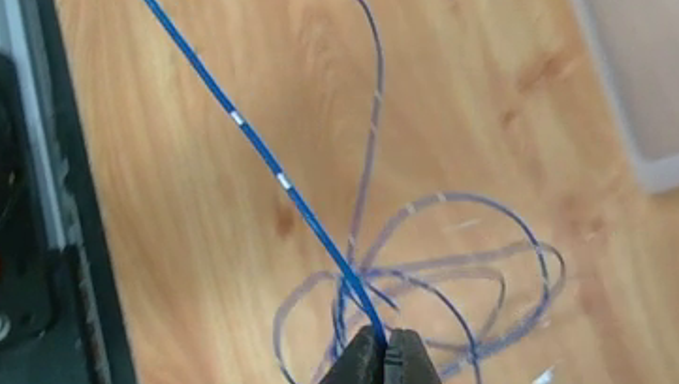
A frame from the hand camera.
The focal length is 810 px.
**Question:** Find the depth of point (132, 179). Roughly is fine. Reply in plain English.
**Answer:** From the viewpoint of this photo, point (132, 179) is 526 mm away.

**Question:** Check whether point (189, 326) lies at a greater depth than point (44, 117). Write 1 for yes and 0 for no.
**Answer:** 0

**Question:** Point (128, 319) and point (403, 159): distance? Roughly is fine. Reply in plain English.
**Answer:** The direct distance between point (128, 319) and point (403, 159) works out to 193 mm.

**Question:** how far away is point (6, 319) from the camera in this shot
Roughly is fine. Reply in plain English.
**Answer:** The distance from the camera to point (6, 319) is 520 mm.

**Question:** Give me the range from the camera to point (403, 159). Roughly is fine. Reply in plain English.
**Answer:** The camera's distance to point (403, 159) comes out to 464 mm.

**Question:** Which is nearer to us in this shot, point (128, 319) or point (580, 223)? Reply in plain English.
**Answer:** Of the two, point (128, 319) and point (580, 223), the one nearest the camera is point (580, 223).

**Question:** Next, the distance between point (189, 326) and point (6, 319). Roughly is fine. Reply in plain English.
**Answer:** The distance from point (189, 326) to point (6, 319) is 122 mm.

